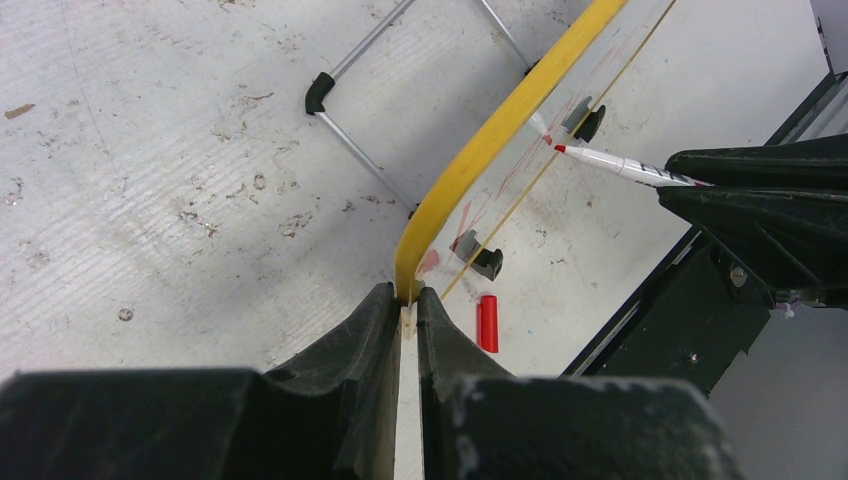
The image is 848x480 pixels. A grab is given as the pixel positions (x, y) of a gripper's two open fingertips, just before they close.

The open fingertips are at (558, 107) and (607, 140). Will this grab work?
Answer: Yes

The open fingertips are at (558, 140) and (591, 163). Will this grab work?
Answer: No

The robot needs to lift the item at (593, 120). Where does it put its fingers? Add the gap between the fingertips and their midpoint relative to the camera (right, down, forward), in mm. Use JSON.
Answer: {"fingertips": [[571, 107], [600, 133]], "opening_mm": 37, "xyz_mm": [134, -102, 350]}

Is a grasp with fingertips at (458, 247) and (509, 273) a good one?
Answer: Yes

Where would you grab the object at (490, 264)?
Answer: [[481, 288], [490, 238]]

